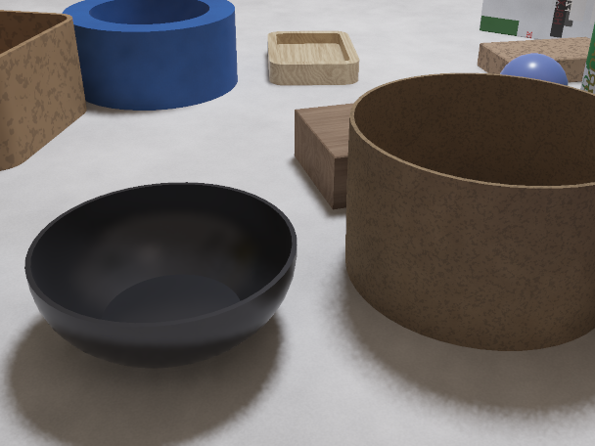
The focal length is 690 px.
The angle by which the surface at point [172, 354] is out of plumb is 20 deg.
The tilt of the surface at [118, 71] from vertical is 0 deg.
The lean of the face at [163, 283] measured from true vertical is 90 deg.
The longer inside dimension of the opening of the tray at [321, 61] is 7.0cm.
